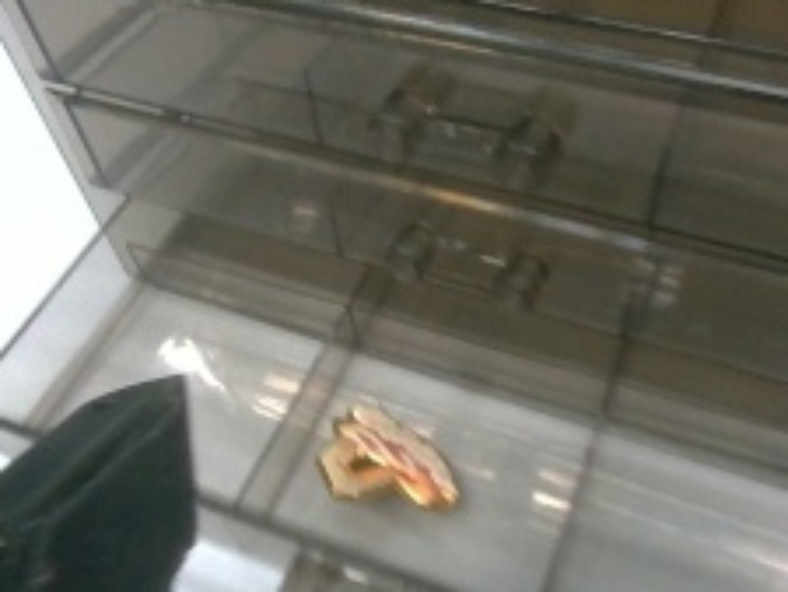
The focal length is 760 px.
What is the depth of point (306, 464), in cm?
19.8
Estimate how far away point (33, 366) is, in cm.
19.9
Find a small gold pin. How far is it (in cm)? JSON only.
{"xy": [379, 457], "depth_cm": 18.7}
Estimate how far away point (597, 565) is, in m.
0.180
